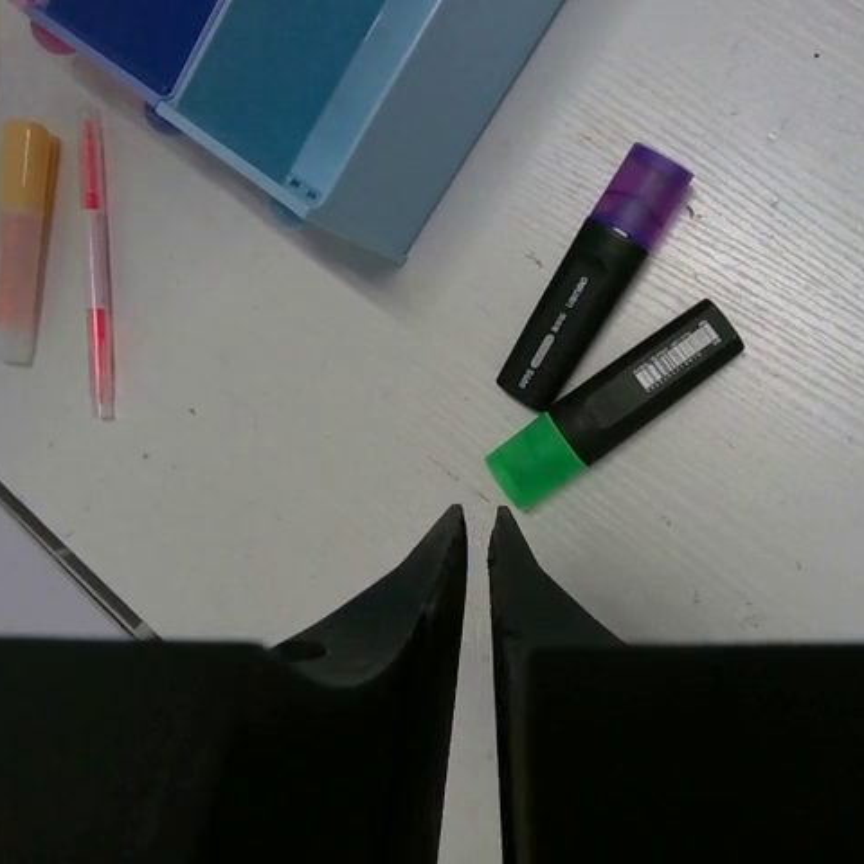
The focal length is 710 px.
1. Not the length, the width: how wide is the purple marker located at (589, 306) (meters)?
0.027 meters wide.
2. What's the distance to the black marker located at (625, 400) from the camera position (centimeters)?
26.1 centimeters.
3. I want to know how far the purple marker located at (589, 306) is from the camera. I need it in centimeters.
Approximately 26.4 centimeters.
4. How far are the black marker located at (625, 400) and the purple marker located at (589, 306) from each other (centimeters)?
Close to 3.8 centimeters.
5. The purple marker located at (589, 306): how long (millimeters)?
I'd guess 104 millimeters.
